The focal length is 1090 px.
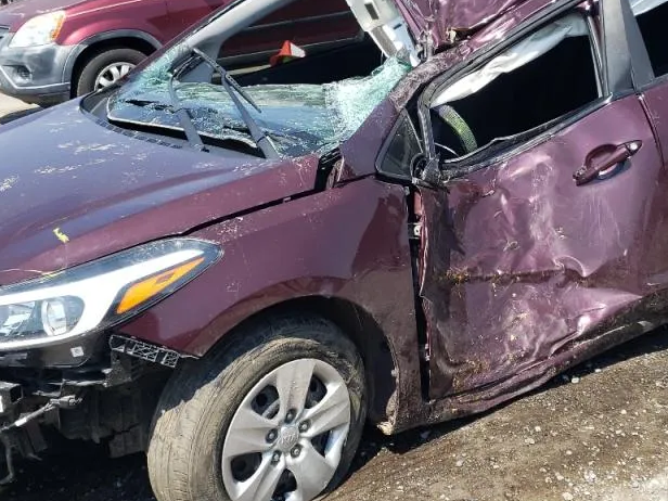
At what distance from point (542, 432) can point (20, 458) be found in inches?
73.8

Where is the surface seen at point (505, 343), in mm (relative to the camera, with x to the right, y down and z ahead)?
(607, 326, 3835)

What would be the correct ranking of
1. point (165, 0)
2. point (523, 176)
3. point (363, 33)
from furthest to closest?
point (165, 0)
point (363, 33)
point (523, 176)

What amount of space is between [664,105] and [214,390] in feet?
6.48

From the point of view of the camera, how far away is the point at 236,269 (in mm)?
3205

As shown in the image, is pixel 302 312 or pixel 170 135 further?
pixel 170 135

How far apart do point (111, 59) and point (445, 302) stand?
21.9 ft

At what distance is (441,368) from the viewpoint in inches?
146

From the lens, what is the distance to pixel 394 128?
11.9 ft

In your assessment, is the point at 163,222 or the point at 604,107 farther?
the point at 604,107

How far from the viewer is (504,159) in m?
3.77

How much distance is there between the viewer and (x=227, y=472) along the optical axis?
3.34m

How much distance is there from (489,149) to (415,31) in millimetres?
528

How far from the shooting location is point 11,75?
376 inches

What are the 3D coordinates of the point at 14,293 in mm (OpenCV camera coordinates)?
(-892, 118, 3124)

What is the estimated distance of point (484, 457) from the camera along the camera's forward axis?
3.80 metres

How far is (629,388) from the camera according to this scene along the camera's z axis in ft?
13.8

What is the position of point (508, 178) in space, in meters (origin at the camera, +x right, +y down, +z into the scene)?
(0.61, -0.25, 3.76)

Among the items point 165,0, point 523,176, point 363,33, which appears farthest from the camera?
point 165,0

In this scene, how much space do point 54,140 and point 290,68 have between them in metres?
1.05

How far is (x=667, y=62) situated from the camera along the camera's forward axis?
13.6 ft

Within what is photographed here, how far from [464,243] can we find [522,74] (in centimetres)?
86

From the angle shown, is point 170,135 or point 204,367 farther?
point 170,135
